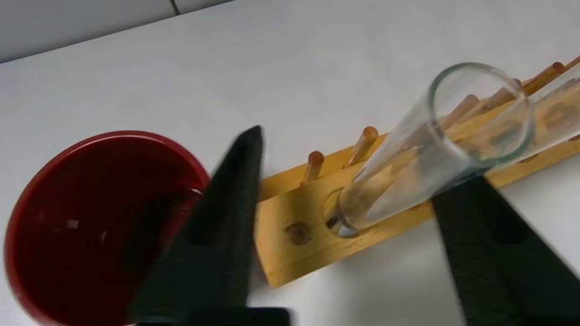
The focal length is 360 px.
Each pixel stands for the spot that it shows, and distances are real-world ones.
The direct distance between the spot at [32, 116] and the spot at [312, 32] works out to 218 mm.
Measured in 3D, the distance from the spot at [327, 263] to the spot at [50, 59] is 267 mm.
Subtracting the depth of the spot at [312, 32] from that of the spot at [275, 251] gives -136 mm.
